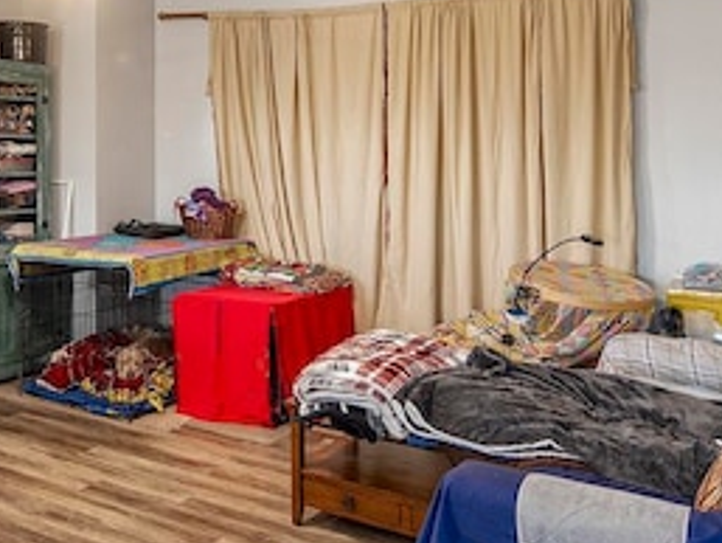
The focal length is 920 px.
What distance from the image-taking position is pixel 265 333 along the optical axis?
457 centimetres

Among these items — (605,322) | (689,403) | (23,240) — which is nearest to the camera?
(689,403)

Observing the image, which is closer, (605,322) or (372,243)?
(605,322)

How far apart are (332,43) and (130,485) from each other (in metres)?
3.04

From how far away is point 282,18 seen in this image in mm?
5673

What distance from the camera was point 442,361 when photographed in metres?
3.69

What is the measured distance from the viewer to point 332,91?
222 inches

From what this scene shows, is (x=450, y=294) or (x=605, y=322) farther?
(x=450, y=294)

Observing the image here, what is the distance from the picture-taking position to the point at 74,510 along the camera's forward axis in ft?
11.2

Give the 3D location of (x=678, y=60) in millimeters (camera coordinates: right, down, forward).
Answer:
(1552, -1069, 5022)

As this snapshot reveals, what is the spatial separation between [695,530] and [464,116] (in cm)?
369

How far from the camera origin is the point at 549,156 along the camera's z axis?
5177 millimetres

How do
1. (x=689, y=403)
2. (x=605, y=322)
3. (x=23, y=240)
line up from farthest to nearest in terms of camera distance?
(x=23, y=240) → (x=605, y=322) → (x=689, y=403)

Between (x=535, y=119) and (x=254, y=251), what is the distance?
1811mm

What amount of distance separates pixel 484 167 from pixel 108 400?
246 cm

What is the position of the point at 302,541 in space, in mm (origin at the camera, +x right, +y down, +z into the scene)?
(-224, 964, 3310)

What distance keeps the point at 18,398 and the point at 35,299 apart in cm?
68

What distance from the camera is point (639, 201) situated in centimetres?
515

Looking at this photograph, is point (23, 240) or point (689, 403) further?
point (23, 240)

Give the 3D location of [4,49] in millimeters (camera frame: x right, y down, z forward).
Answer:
(-2083, -1305, 5058)

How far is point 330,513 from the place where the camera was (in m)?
3.47

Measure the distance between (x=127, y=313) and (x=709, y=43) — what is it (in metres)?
3.57

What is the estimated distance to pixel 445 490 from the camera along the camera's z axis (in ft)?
7.25
